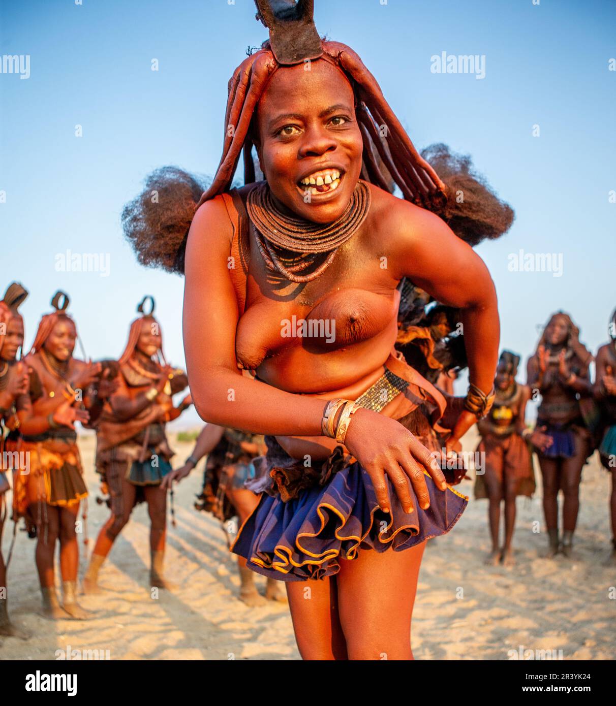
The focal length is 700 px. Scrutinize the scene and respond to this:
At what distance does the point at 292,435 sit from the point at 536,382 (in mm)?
6150

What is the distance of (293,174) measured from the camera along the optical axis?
2090 mm

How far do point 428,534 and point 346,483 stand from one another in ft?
0.94

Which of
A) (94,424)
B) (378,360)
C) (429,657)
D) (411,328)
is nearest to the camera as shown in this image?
(378,360)

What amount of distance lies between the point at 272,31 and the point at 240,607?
5323mm

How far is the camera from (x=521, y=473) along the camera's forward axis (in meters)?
7.46

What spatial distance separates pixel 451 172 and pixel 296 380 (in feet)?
3.62

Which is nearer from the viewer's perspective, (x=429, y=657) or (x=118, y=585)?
(x=429, y=657)

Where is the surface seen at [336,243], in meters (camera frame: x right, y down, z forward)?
(0.09, -0.33, 2.13)

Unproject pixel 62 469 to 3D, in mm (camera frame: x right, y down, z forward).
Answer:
(-2087, 988, 5984)

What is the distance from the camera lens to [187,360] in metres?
2.16

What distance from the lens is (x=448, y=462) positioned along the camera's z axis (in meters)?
2.49

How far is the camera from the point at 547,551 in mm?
7723

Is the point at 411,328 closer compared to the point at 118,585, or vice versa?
the point at 411,328

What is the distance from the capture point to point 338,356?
2.33 metres

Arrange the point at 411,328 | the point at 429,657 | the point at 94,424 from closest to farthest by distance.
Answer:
the point at 411,328, the point at 429,657, the point at 94,424

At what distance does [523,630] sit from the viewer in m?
5.44

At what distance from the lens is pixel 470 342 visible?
8.39ft

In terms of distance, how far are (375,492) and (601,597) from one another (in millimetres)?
5140

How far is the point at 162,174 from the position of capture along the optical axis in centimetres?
268

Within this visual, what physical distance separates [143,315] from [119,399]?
34.6 inches

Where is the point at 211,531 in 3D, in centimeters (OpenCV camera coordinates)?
(-134, 247, 975)

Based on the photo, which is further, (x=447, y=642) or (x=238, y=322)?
(x=447, y=642)
